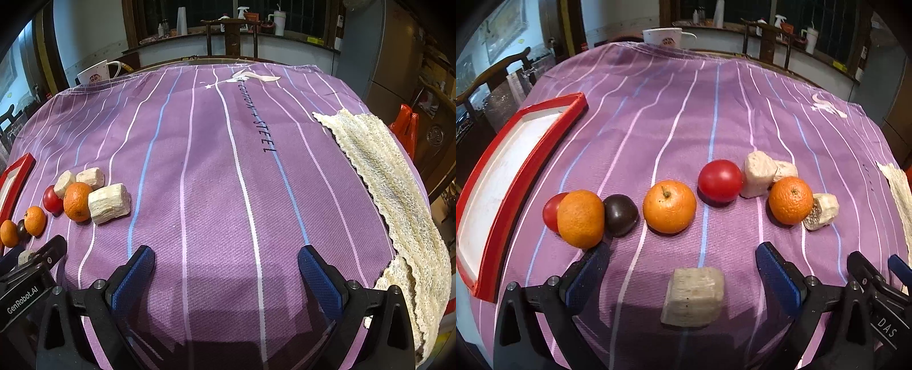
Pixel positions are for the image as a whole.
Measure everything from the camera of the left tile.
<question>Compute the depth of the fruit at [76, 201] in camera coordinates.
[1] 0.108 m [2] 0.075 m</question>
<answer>1</answer>
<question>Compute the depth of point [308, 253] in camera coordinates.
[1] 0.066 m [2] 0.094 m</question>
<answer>2</answer>
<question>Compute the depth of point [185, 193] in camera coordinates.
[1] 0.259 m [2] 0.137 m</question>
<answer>2</answer>
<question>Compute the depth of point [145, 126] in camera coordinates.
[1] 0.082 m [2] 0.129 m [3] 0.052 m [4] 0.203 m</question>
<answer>4</answer>
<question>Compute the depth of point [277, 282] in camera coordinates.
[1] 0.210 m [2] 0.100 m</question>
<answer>2</answer>
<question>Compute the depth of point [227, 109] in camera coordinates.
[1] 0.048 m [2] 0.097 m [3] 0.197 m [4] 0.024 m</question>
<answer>3</answer>
